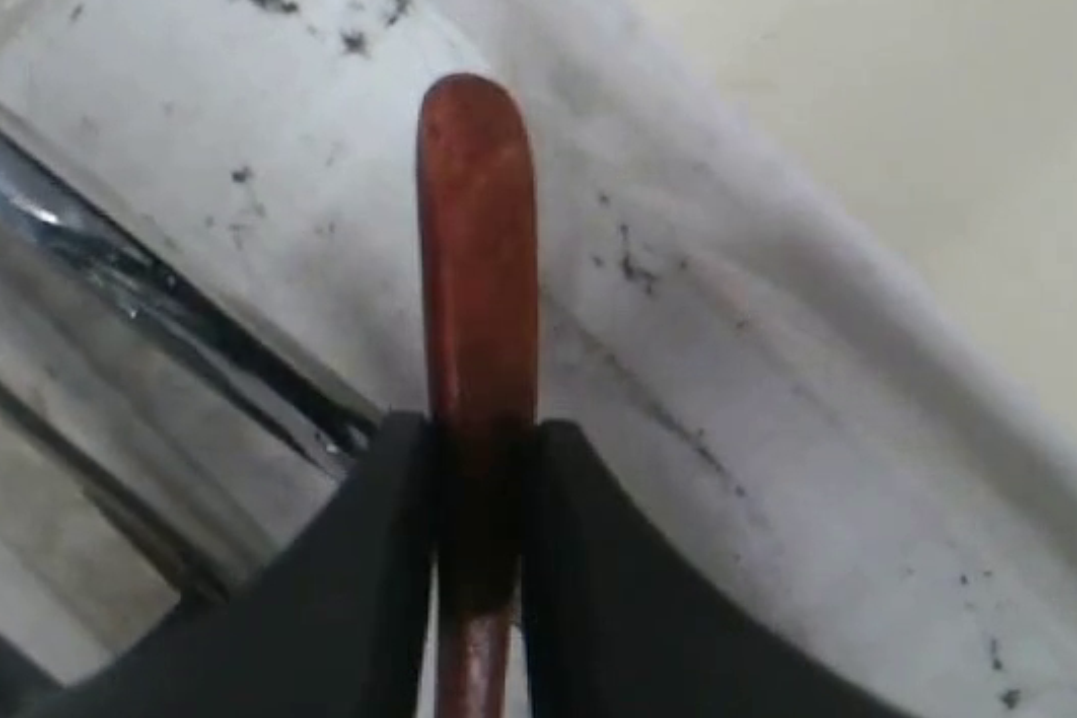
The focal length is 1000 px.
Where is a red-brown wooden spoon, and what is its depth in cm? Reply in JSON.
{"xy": [477, 242], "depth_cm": 10.0}
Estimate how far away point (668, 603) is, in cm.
7.7
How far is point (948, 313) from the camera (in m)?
0.147
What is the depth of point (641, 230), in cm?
14.7
